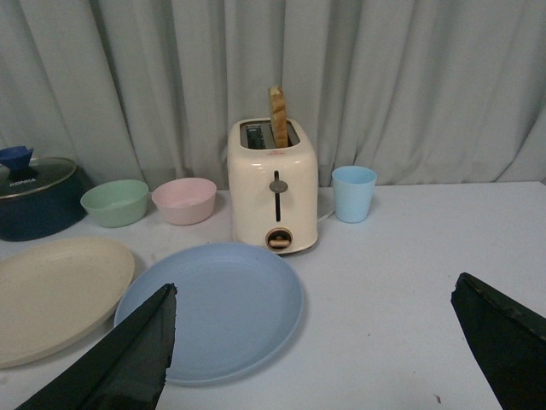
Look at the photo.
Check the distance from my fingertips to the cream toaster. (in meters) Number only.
0.356

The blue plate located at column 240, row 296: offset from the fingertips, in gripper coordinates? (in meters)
left 0.053, down 0.259 and forward 0.258

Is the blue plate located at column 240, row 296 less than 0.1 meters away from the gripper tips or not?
No.

